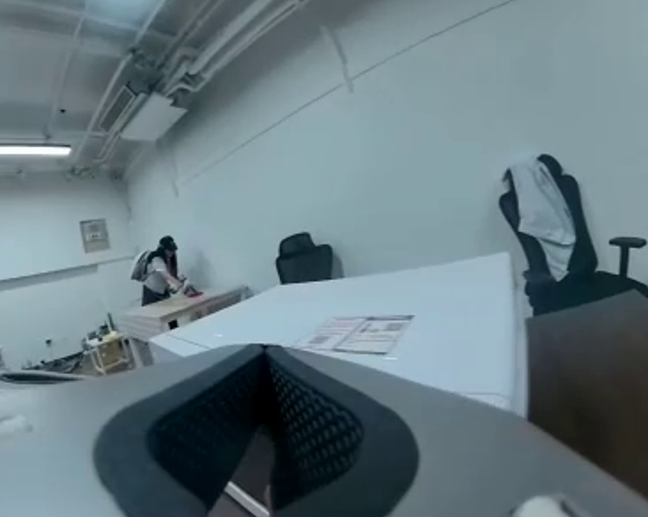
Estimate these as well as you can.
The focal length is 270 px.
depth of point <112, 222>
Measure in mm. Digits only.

3693

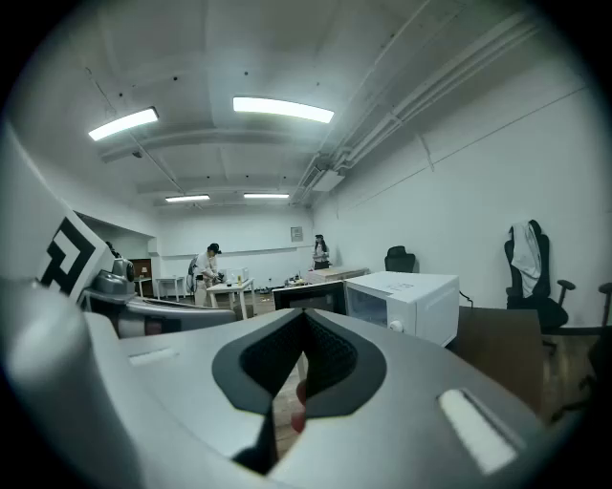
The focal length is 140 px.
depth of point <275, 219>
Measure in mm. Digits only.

5166

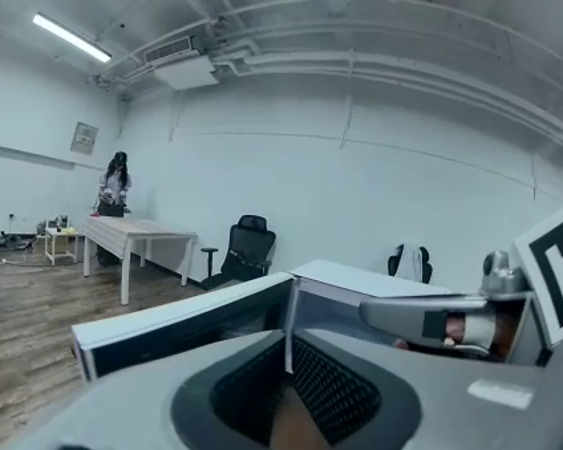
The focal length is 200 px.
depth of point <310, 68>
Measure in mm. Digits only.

1794

